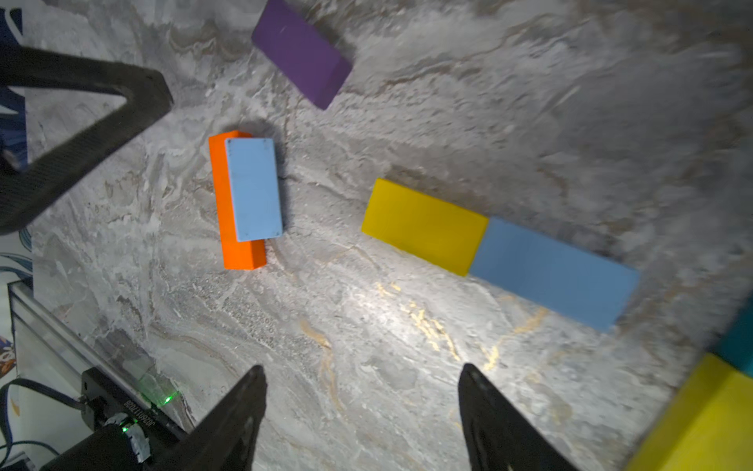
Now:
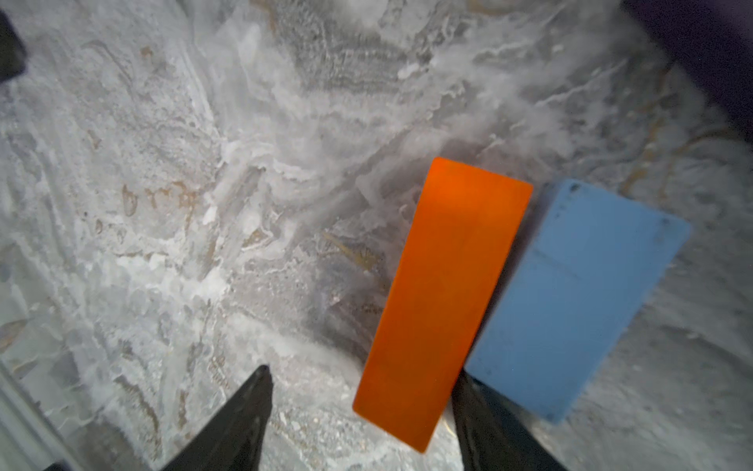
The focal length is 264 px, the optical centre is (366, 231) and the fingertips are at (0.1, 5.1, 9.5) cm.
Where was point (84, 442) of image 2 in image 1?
[106, 348]
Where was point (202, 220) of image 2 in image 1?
[143, 189]
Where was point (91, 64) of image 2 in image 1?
[81, 116]
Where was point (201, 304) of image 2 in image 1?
[150, 236]
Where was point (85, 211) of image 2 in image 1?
[88, 202]
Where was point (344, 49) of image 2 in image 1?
[184, 87]
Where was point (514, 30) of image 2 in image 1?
[239, 67]
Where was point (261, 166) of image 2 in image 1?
[162, 153]
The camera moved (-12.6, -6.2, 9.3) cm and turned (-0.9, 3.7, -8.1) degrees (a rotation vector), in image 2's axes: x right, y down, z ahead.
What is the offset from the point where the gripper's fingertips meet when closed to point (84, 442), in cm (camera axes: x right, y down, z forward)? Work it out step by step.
In image 1: (106, 348)
Lens distortion: small
With the camera's turn undone = (106, 348) rotated by (0.9, -3.7, 8.1) degrees = (57, 310)
Shift in y = 310 - 442 = -132 px
Pixels from centre = 310 - 231 = 79 px
Depth = (focal length * move down - pixels from centre * move ahead) / shift = (264 * (-6.2) - 79 * 9.3) / (-132) = (-1636.8 - 734.7) / (-132) = -2371.5 / (-132) = 18.0 cm
Right of the camera ~ -19.2 cm
Down from the camera ~ 13.5 cm
From the fingertips = (right, down, depth) - fingertips = (-19.2, 13.5, 18.0) - (0.1, 5.1, 9.5) = (-19.3, 8.4, 8.5) cm
Between the fingers? no
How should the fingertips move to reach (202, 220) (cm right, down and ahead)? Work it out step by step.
In image 1: (143, 189)
Lens distortion: small
With the camera's turn undone = (143, 189) rotated by (0.9, -3.7, 8.1) degrees = (120, 148)
Shift in x = 120 - 202 = -82 px
Pixels from centre = 120 - 366 = -246 px
Depth = (focal length * move right - pixels from centre * move ahead) / shift = (264 * (-12.6) - (-246) * 9.3) / (-82) = (-3326.4 - (-2287.8)) / (-82) = -1038.6 / (-82) = 12.7 cm
Right of the camera = (x - centre x) * depth / focal length = (202 - 366) * 12.7 / 264 = -7.9 cm
Down from the camera = (y - centre y) * depth / focal length = (220 - 231) * 12.7 / 264 = -0.5 cm
From the fingertips = (right, down, depth) - fingertips = (-7.9, -0.5, 12.7) - (0.1, 5.1, 9.5) = (-8.0, -5.6, 3.2) cm
Between the fingers? no
